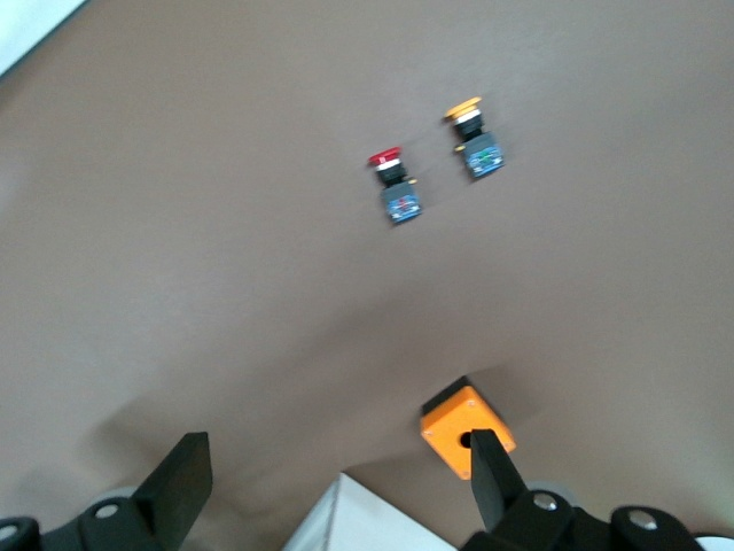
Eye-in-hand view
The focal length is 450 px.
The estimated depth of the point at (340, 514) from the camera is 20 inches.
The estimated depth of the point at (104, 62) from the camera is 20 inches.
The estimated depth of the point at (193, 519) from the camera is 5 inches.
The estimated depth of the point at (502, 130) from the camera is 19 inches.
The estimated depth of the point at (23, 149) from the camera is 21 inches.
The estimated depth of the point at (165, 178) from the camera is 21 inches.
